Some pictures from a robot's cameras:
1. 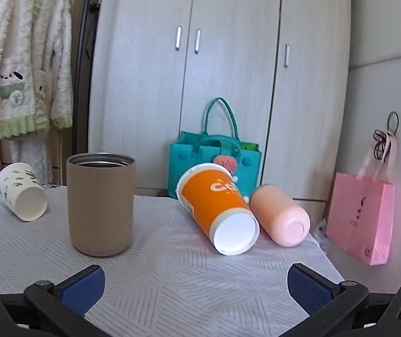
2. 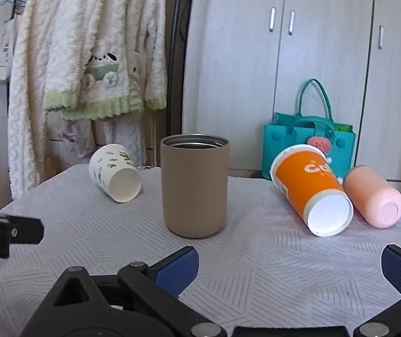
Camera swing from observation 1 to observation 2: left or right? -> Left
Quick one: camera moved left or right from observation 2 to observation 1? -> Right
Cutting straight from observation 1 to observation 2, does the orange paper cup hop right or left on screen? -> Right
